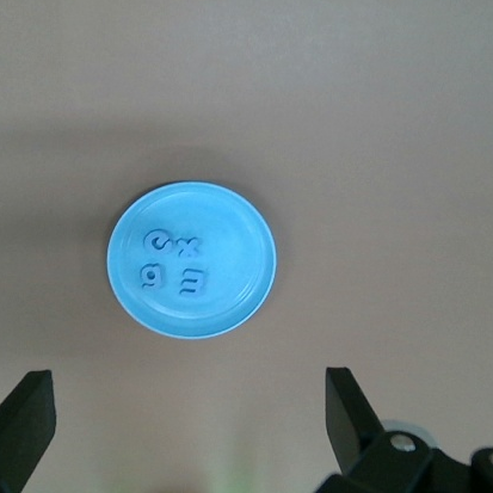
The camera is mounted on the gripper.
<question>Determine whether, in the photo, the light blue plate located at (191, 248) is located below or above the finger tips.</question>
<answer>above</answer>
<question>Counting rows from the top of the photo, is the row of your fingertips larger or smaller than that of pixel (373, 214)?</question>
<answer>larger</answer>
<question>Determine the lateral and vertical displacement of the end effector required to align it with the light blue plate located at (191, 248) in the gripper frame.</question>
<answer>left by 0.8 in, then down by 1.4 in</answer>
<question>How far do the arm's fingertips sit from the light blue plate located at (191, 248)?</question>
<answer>15.5 in</answer>
